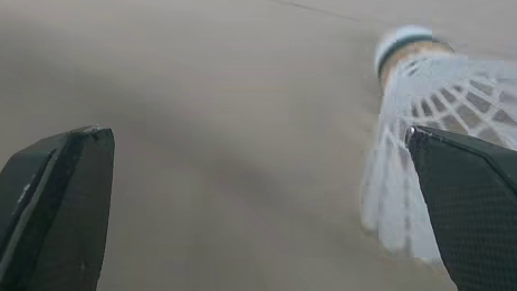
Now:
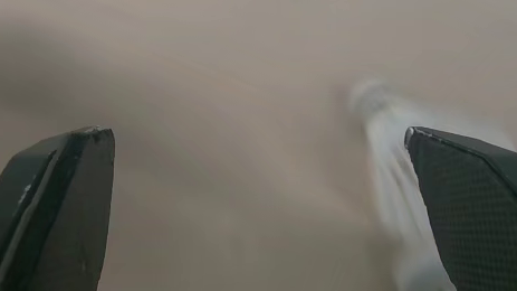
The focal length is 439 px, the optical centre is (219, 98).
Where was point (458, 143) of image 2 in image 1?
on the gripper
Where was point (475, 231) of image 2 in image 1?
on the gripper
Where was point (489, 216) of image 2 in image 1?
on the gripper
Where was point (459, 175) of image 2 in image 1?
on the gripper
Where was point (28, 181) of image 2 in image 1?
on the gripper
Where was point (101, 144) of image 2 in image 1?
on the gripper
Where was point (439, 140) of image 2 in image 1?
on the gripper
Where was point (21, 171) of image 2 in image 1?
on the gripper
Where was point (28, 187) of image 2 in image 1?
on the gripper
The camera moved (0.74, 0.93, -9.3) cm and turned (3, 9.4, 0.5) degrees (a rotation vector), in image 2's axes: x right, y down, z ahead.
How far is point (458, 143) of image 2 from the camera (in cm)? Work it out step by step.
Match in image 1: it moves with the camera, so can't triangulate
Depth by eye ≈ 8.3 cm
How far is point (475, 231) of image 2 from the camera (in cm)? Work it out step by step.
Match in image 1: it moves with the camera, so can't triangulate
Depth by eye ≈ 7.6 cm
